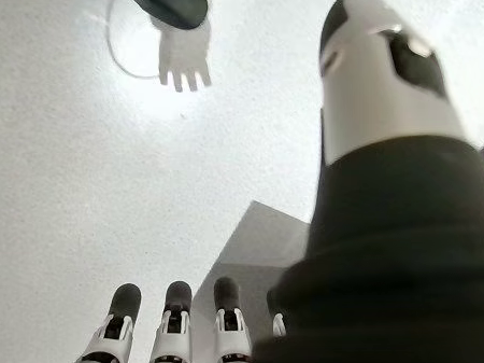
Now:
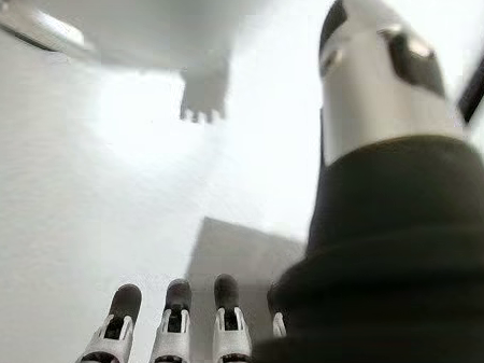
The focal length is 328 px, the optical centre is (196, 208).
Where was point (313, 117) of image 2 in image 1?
hidden
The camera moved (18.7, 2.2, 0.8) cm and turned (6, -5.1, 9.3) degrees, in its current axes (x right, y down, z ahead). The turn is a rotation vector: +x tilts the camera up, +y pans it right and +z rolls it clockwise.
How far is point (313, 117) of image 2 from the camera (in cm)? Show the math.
Match in image 1: hidden, so can't triangulate
Depth ≈ 67.1 cm
